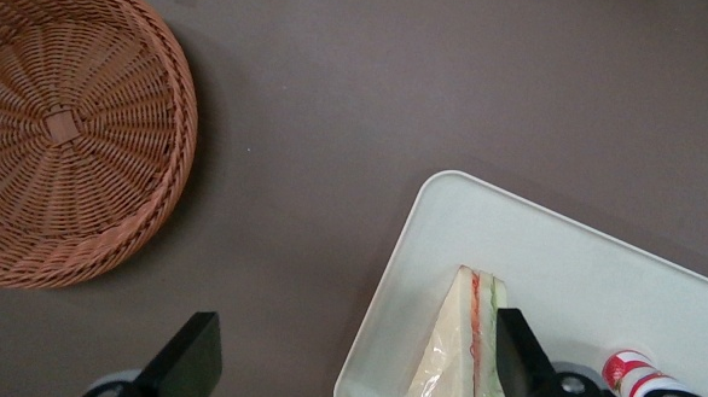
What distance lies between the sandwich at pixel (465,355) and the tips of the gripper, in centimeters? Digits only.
31.6
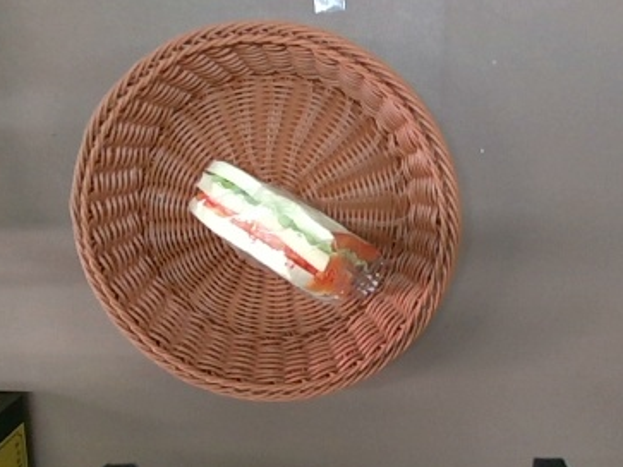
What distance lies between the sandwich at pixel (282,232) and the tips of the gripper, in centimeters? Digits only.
29.8
